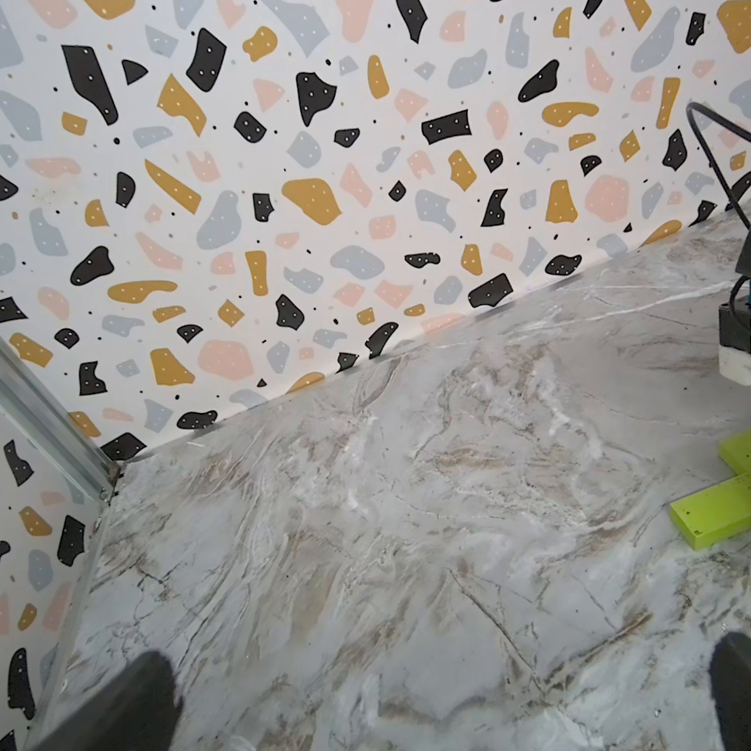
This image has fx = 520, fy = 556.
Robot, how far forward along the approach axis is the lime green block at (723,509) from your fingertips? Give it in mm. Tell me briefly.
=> 203 mm.
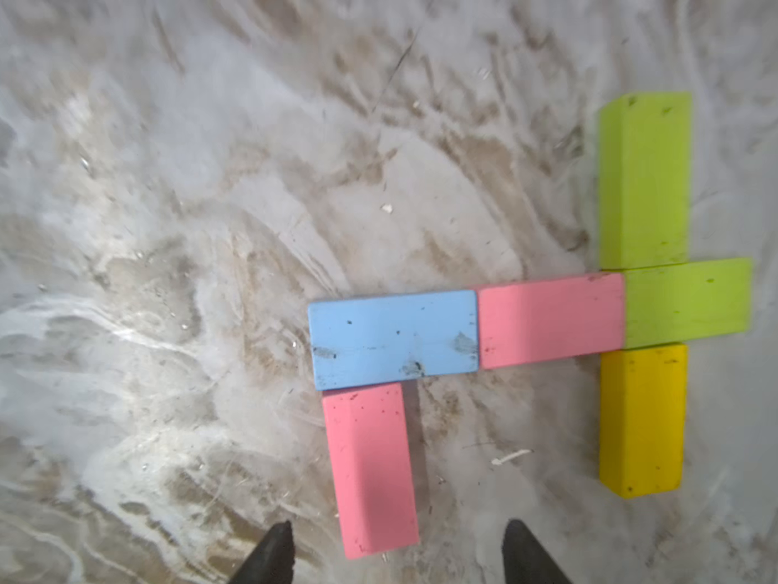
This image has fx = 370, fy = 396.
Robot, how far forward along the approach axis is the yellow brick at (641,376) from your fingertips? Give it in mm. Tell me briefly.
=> 68 mm.
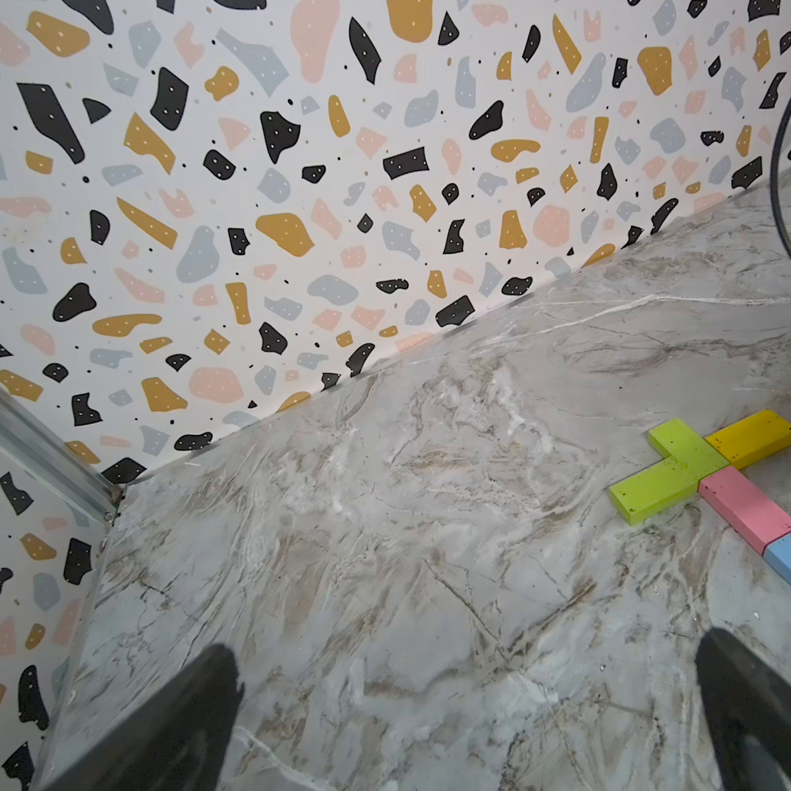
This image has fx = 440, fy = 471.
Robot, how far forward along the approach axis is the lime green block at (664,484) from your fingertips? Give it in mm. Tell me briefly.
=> 220 mm.
